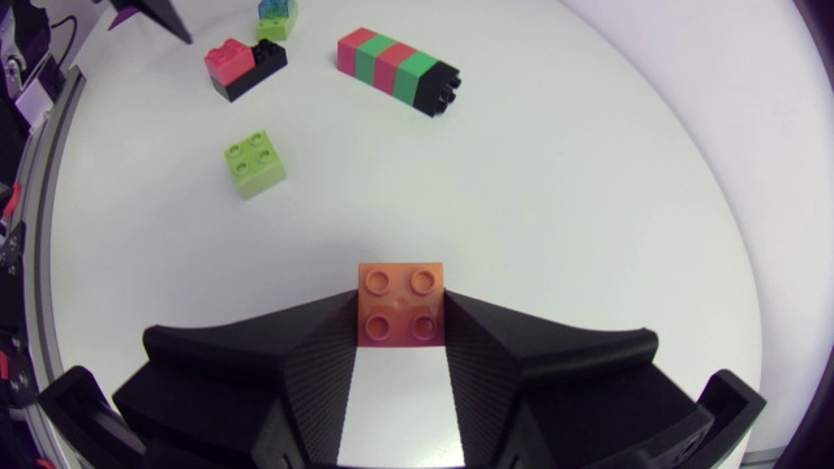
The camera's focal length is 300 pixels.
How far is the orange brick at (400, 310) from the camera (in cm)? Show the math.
Physical span ≈ 3.2 cm
Edges: (400, 263), (400, 347)
Apparent span = 347 - 263 = 84 px
Distance from the camera = focal length · physical span / apparent span = 300 · 3.2 / 84 = 11.4 cm
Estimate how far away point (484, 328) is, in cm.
6.1
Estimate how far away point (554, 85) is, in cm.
27.4
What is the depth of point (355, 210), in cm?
17.9
